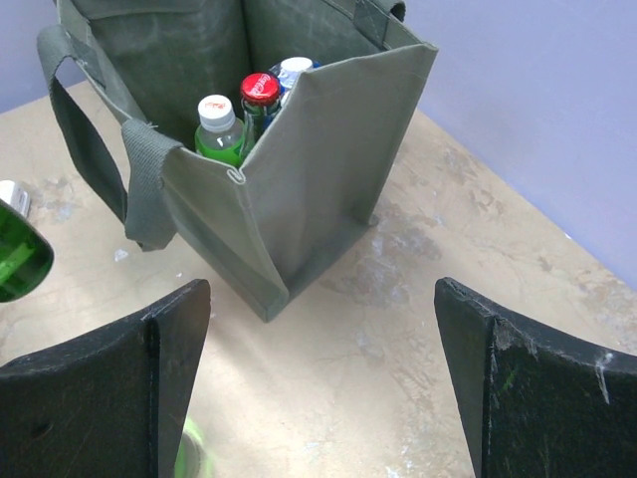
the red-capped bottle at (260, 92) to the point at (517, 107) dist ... 421 millimetres
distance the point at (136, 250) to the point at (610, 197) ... 622 millimetres
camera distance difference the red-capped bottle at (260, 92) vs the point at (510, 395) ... 178 millimetres
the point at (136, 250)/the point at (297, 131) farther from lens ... the point at (136, 250)
